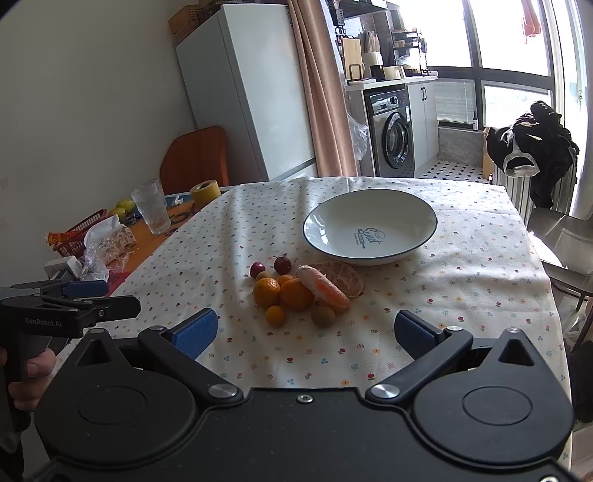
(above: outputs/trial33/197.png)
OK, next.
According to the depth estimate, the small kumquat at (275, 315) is 32 cm from the camera.
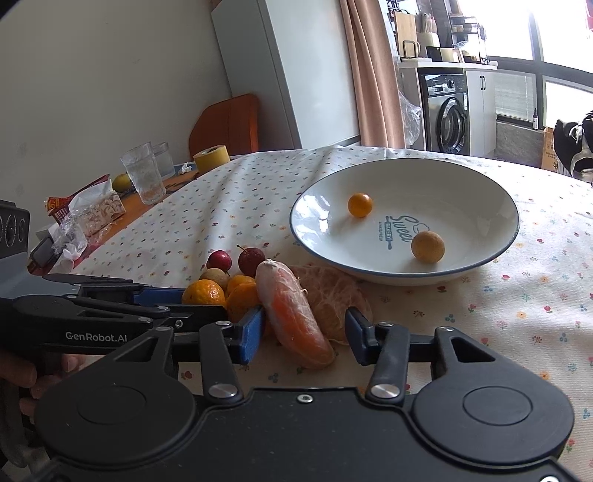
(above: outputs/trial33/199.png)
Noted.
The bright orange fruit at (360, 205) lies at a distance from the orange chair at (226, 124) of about 111 cm.
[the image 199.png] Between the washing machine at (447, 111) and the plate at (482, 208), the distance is 166 cm.
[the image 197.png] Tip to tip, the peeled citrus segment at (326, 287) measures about 7 cm.
